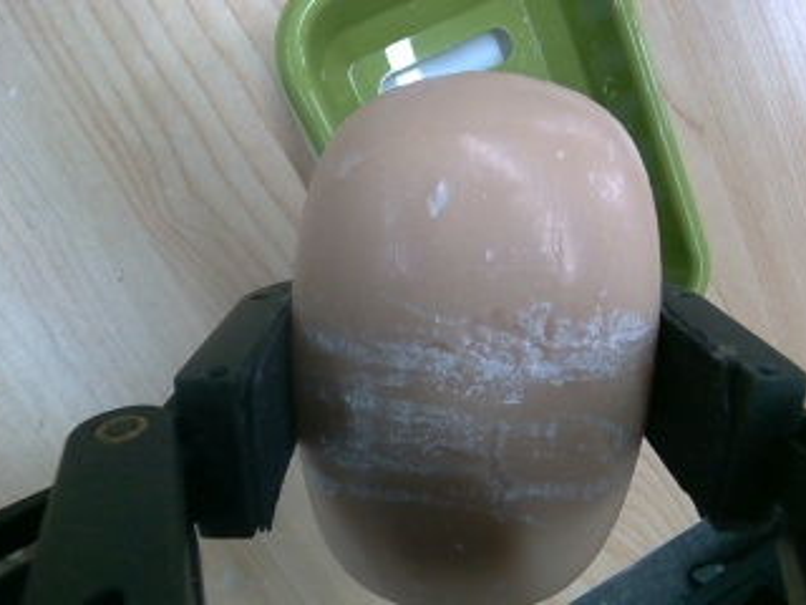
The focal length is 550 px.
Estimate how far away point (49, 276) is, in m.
0.164
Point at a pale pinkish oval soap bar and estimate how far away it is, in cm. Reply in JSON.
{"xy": [474, 308], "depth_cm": 7.3}
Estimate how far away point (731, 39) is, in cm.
19.3
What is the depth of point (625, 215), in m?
0.075
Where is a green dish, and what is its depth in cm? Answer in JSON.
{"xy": [570, 41], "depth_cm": 16.7}
